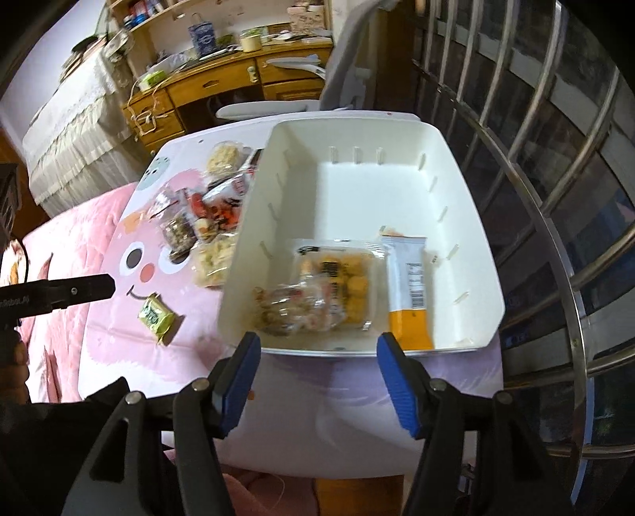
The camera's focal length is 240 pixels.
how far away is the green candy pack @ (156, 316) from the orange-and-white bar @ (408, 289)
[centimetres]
31.9cm

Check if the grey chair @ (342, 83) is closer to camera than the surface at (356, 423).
no

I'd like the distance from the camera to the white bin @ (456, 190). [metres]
0.252m

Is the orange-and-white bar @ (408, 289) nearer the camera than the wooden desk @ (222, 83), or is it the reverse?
the orange-and-white bar

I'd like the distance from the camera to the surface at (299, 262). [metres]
0.261m

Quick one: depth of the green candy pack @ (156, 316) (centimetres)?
27.2cm

